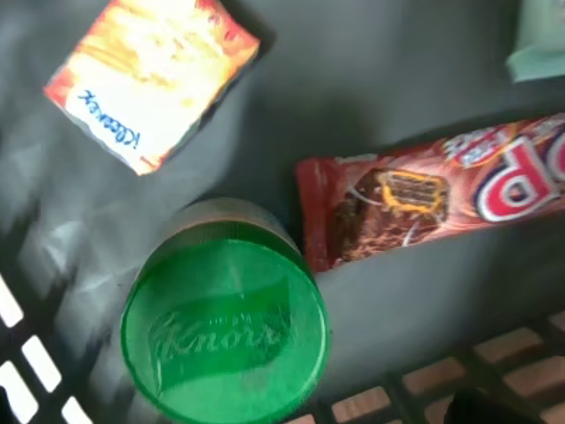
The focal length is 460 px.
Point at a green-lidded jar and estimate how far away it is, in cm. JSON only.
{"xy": [224, 334], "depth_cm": 14.2}
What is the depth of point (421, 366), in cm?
21.9
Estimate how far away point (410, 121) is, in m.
0.205
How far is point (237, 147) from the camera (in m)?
0.209
